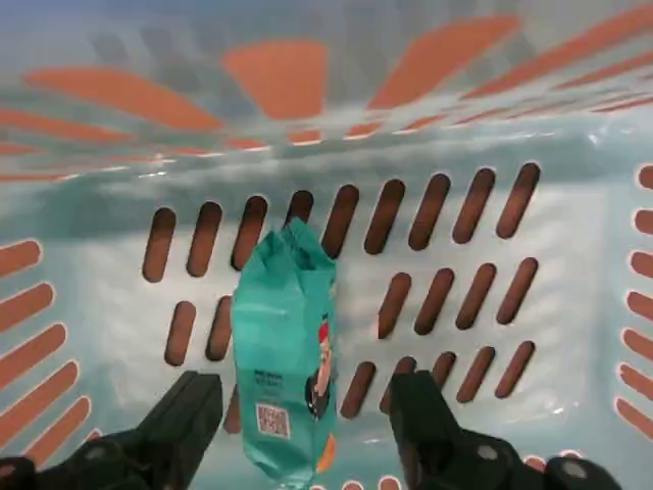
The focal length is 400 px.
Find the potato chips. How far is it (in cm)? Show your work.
Pixel: (286, 348)
Endpoints: (234, 353), (332, 353)
Span in the image = 332 - 234 = 98 px
Physical span ≈ 4.1 cm
Distance = focal length · physical span / span in the image = 400 · 4.1 / 98 = 16.7 cm
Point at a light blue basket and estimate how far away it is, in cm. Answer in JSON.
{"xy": [480, 245], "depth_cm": 19.3}
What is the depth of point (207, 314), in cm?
19.6
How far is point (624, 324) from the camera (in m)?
0.187
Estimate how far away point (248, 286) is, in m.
0.156
